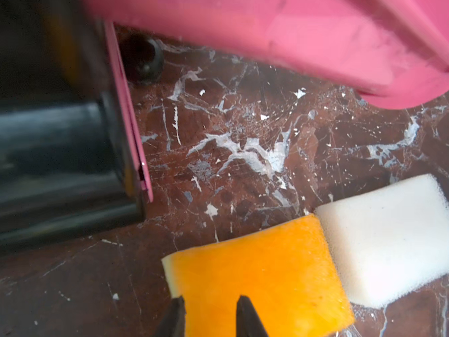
Turning the image 90 degrees clockwise, in which half would the white sponge seen at [390, 239] land, bottom or top?

bottom

With pixel x growing to the right, is the x of the white sponge seen at [390, 239] minus the x of the orange sponge seen at [254, 277] negative or positive?

positive

